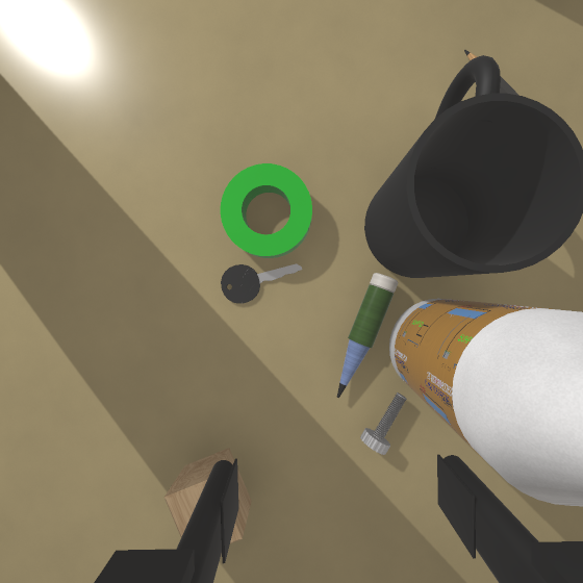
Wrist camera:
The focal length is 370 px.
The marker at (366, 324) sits twenty-four centimetres from the camera.
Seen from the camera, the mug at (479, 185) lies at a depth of twenty-two centimetres.
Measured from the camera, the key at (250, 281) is twenty-six centimetres away.
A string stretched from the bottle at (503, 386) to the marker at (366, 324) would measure twelve centimetres.
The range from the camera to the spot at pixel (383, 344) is twenty-six centimetres.
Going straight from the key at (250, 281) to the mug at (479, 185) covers sixteen centimetres.
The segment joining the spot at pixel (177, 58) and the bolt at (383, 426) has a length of twenty-nine centimetres.
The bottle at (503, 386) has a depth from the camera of twelve centimetres.
